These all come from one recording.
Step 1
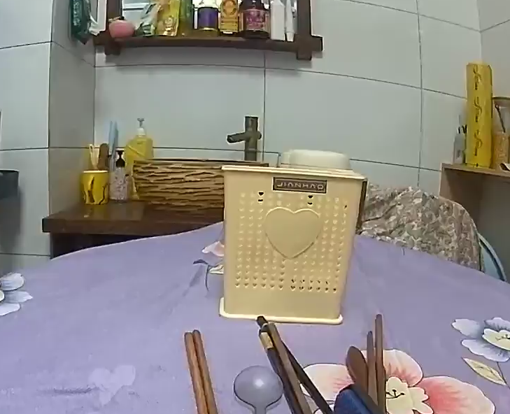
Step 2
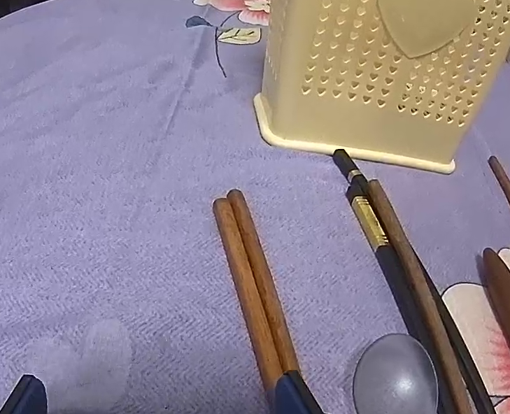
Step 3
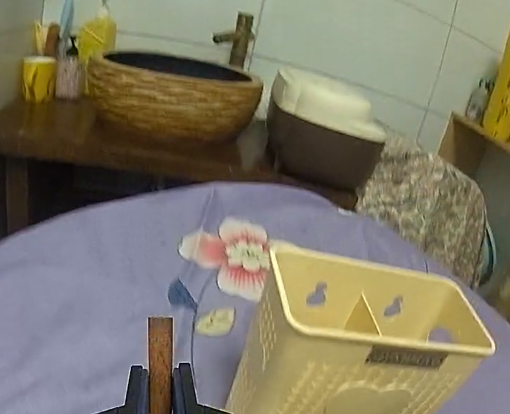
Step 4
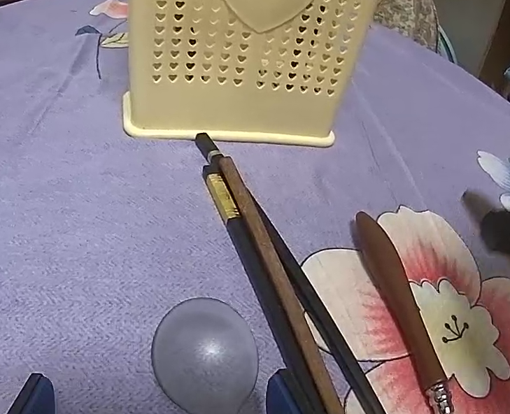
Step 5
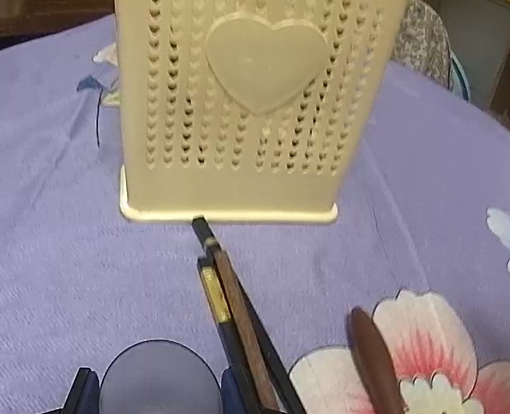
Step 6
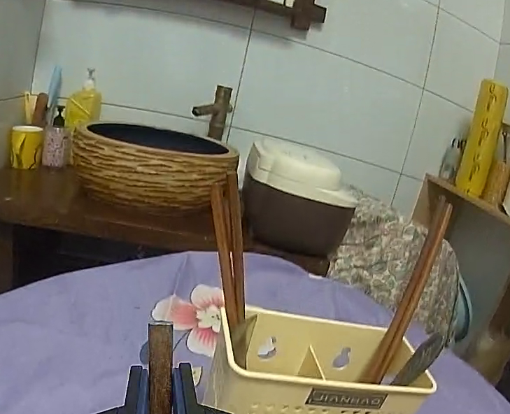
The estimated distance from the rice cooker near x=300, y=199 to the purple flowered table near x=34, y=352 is 56 cm.
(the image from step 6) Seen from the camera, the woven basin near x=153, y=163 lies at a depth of 80 cm.
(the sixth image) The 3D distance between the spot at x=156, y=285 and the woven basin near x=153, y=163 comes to 31 cm.
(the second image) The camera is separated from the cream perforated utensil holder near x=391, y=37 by 20 cm.
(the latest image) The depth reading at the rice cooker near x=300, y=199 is 81 cm.
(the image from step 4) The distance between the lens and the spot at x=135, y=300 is 15 cm.
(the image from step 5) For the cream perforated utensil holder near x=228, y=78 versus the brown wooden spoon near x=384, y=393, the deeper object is the cream perforated utensil holder.
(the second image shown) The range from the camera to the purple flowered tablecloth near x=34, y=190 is 18 cm.
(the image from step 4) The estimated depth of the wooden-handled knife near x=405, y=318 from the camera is 17 cm.
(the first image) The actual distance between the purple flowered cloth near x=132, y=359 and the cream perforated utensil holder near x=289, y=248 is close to 19 cm.
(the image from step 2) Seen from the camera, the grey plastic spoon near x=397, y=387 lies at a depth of 13 cm.
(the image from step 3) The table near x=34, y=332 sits 32 cm from the camera.
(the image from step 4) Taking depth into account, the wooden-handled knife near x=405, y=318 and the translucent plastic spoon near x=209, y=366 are 9 cm apart.
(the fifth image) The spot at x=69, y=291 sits 19 cm from the camera.
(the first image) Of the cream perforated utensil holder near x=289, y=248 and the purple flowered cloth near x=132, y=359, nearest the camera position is the purple flowered cloth.
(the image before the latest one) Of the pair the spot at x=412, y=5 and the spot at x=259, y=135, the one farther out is the spot at x=412, y=5.
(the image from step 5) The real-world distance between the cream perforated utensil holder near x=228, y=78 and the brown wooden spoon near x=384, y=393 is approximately 15 cm.
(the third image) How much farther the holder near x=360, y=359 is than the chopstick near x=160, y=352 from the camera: 9 cm.
